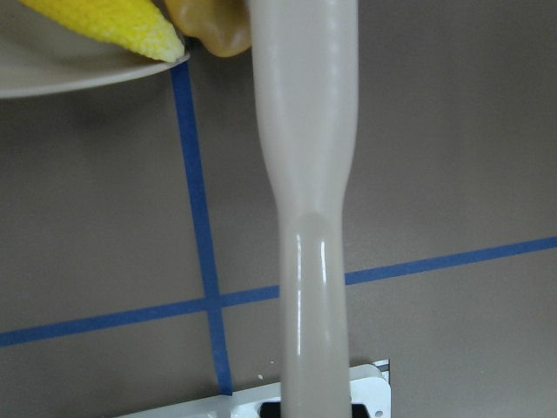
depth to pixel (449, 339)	0.33 m
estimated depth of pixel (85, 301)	0.26 m
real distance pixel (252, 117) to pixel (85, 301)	0.16 m
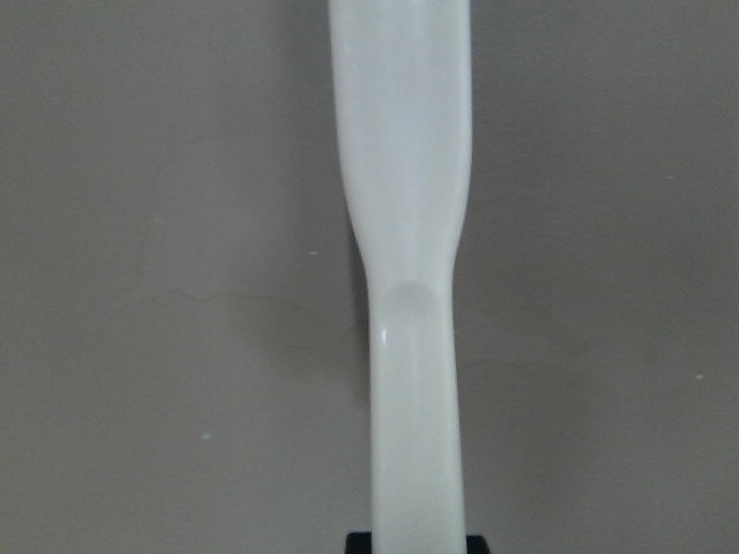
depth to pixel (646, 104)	0.22 m
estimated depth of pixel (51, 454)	0.25 m
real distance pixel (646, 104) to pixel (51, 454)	0.30 m
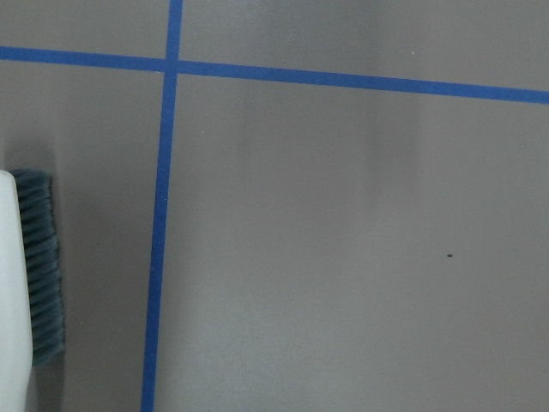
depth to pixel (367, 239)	0.32 m
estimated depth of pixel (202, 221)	0.31 m
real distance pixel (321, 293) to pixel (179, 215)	0.13 m
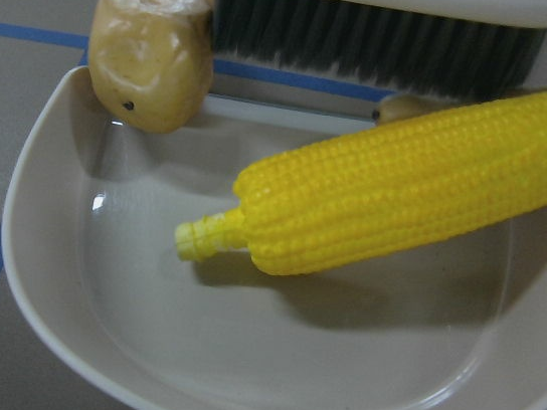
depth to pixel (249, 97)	0.26 m
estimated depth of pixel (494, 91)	0.21 m
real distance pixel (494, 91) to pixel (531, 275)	0.08 m
